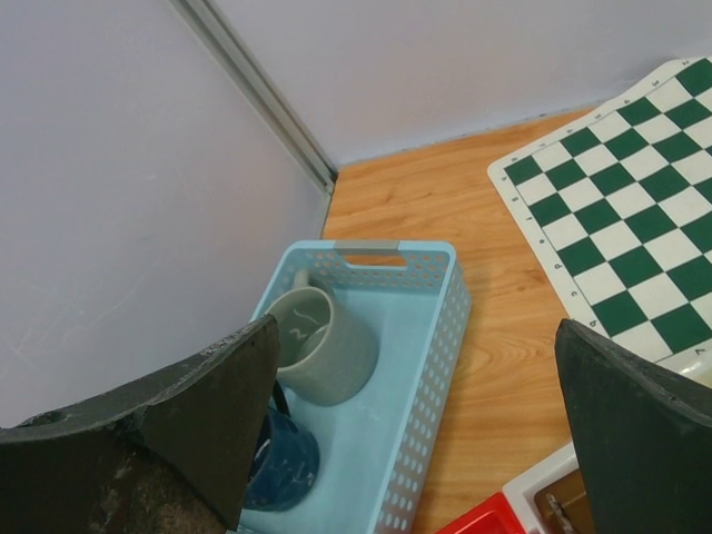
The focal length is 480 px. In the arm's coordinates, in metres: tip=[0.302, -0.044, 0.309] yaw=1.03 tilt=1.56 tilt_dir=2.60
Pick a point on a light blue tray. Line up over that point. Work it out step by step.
Light blue tray: at (376, 431)
Where the gripper would land: (550, 497)
Error right in the picture ~ -0.163 m
Error up in the picture ~ 0.087 m
Picture right, in the arm's axes = (cos(yaw), sin(yaw)) = (cos(1.03), sin(1.03)) = (0.515, 0.857)
Picture up, in the arm's axes = (-sin(yaw), cos(yaw)) = (-0.857, 0.515)
Move = error right * picture right + error up * picture up = -0.163 * (0.515, 0.857) + 0.087 * (-0.857, 0.515) = (-0.159, -0.095) m
Target = tip + move = (0.302, -0.044) + (-0.159, -0.095) = (0.143, -0.139) m
Length of the move = sqrt((-0.159)**2 + (-0.095)**2) = 0.185 m
Lined up before moving (within 0.02 m)? 0.185 >= 0.02, so no
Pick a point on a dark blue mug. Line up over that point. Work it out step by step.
Dark blue mug: at (284, 467)
Where the gripper would land: (550, 497)
Error right in the picture ~ -0.221 m
Error up in the picture ~ 0.044 m
Picture right, in the arm's axes = (cos(yaw), sin(yaw)) = (cos(1.03), sin(1.03)) = (0.515, 0.857)
Picture up, in the arm's axes = (-sin(yaw), cos(yaw)) = (-0.857, 0.515)
Move = error right * picture right + error up * picture up = -0.221 * (0.515, 0.857) + 0.044 * (-0.857, 0.515) = (-0.152, -0.167) m
Target = tip + move = (0.302, -0.044) + (-0.152, -0.167) = (0.150, -0.211) m
Length of the move = sqrt((-0.152)**2 + (-0.167)**2) = 0.226 m
Lined up before moving (within 0.02 m)? 0.226 >= 0.02, so no
